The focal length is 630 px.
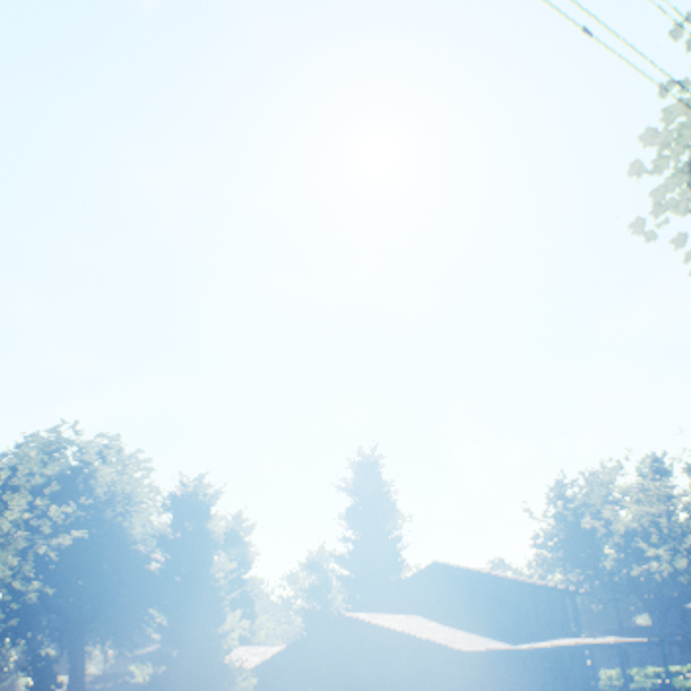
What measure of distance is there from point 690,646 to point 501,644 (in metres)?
60.3

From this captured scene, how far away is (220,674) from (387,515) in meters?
32.0

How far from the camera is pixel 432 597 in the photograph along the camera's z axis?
37.8 metres

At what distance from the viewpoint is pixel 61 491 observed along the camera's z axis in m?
59.6

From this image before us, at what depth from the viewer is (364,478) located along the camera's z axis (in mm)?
62788

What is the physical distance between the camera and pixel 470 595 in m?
36.4

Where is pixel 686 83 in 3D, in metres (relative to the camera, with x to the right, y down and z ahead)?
(5.88, -4.35, 11.57)

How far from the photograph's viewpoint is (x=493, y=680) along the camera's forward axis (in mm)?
28869

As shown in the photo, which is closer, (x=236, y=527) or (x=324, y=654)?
(x=324, y=654)

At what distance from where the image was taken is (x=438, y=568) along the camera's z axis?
38382mm

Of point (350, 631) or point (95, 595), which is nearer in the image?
point (350, 631)

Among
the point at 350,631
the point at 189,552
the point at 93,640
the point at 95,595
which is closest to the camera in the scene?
the point at 350,631

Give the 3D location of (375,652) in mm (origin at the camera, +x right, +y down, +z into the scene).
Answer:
(1472, 14810, 28022)

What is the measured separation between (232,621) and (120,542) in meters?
29.9

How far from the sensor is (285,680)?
1202 inches

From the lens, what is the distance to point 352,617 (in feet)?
95.0

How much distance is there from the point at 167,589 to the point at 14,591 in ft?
47.9

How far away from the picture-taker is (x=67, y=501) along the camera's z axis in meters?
60.0

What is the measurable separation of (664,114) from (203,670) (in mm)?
32691

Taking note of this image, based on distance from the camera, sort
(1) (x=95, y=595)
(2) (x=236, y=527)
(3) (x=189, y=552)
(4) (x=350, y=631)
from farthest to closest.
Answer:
(2) (x=236, y=527) > (1) (x=95, y=595) > (3) (x=189, y=552) > (4) (x=350, y=631)

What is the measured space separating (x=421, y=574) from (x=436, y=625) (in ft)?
23.6

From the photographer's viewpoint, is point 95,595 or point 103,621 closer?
point 95,595

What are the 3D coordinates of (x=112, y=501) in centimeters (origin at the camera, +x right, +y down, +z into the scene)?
(-2289, 1585, 6060)
